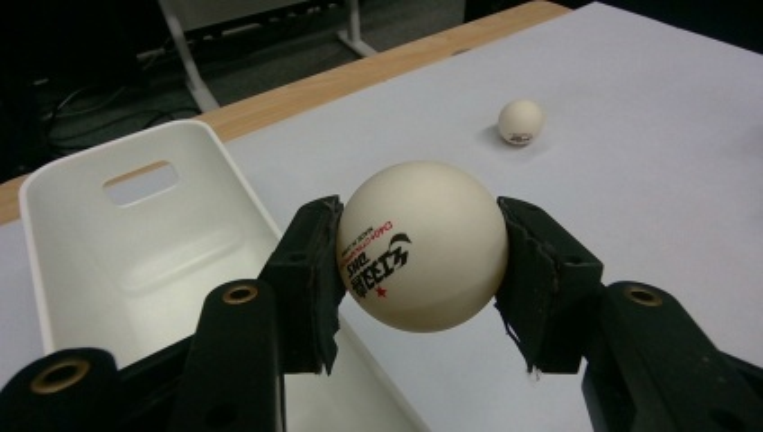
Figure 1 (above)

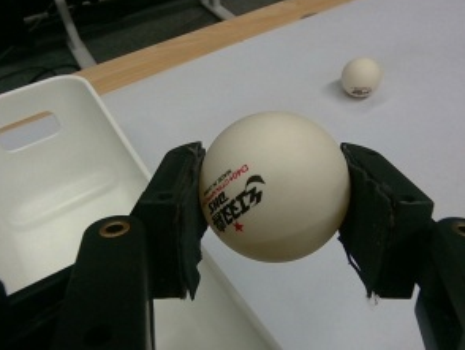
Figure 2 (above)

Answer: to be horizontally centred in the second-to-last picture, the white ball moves left.
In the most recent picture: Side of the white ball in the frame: right.
